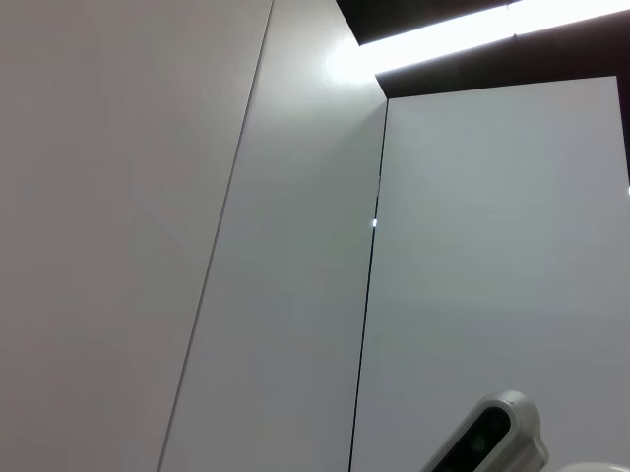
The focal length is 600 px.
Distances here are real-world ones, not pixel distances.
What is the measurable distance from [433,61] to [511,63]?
0.376 m

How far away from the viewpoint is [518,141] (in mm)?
1017

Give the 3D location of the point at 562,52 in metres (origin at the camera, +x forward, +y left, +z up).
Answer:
(2.645, -1.108, 0.815)

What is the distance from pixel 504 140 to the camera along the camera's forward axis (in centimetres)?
103.1

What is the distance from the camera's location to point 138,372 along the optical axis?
0.509 meters

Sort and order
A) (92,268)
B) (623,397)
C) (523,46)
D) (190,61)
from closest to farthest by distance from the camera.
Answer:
(92,268) → (190,61) → (623,397) → (523,46)

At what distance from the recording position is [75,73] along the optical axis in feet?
1.546

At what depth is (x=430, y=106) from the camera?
3.751 feet

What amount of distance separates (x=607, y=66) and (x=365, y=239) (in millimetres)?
2056

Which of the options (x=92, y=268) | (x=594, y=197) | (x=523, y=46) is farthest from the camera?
(x=523, y=46)

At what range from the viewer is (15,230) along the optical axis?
0.416 m

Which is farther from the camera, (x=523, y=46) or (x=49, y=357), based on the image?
(x=523, y=46)

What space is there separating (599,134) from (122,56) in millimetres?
756

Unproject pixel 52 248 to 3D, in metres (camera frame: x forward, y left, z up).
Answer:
(0.442, 0.187, -0.007)

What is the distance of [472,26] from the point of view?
2.479 metres

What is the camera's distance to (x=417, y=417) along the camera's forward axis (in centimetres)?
88.3

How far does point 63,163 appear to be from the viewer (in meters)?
0.455

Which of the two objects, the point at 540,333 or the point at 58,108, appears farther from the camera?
the point at 540,333

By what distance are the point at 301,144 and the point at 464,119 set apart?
0.406m

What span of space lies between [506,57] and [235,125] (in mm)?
2480

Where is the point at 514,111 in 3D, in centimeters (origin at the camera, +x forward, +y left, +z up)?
(104.9, -35.7, 22.1)

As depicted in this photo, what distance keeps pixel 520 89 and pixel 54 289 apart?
888 millimetres

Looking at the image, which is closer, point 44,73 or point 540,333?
point 44,73
